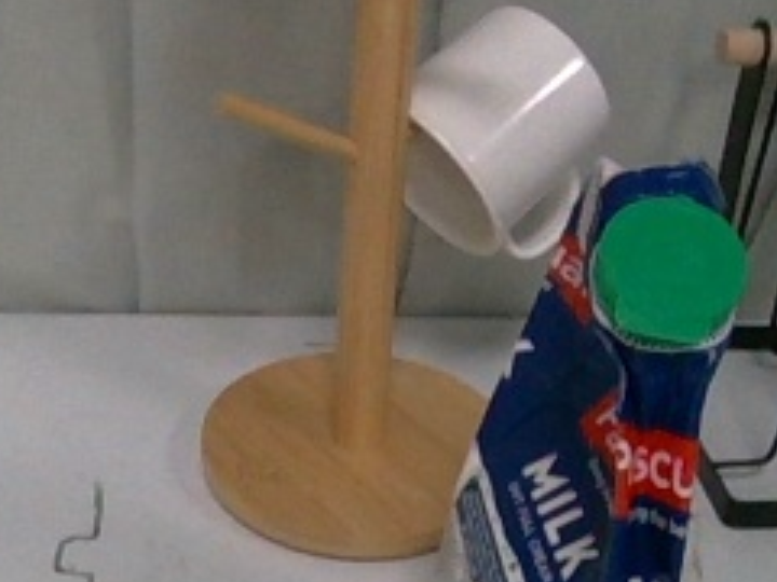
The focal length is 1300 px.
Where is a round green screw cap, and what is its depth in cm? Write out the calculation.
Pixel: (668, 260)
Edges: (594, 271), (746, 271)
Size in pixels = 746 - 594 = 152 px
Real size ~ 3.0 cm
Distance from the camera = focal length * real size / size in pixels = 1300 * 3.0 / 152 = 25.7 cm
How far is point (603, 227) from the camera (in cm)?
28.2
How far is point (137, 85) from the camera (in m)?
0.535
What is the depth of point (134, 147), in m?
0.562
